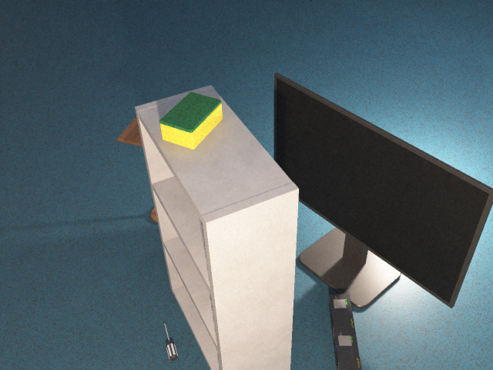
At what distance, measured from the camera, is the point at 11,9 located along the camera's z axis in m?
2.589

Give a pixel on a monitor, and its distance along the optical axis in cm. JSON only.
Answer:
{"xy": [376, 200], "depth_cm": 119.1}

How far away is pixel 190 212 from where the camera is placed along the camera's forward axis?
1.043 meters

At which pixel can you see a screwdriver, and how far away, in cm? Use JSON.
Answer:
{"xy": [171, 348], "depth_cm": 122.2}

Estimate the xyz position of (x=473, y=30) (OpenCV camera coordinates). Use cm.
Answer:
(95.0, -64.7, 230.5)

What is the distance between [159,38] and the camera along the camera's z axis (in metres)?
2.331

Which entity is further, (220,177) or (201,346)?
(201,346)

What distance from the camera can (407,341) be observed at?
4.058 ft

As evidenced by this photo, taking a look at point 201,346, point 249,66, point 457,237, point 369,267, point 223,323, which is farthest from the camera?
point 249,66

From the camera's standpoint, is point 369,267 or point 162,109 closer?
point 162,109

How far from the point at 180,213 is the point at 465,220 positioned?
20.95 inches

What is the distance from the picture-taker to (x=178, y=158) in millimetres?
887

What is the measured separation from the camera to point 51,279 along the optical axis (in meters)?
1.397

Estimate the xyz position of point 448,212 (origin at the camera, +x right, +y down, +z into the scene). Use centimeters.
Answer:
(38.4, 5.2, 104.6)

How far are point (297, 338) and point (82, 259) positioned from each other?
601mm

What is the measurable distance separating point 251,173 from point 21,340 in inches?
30.25

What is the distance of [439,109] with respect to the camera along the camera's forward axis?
189.5cm

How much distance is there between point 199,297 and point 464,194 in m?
0.545

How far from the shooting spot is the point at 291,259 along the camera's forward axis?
93.0 cm
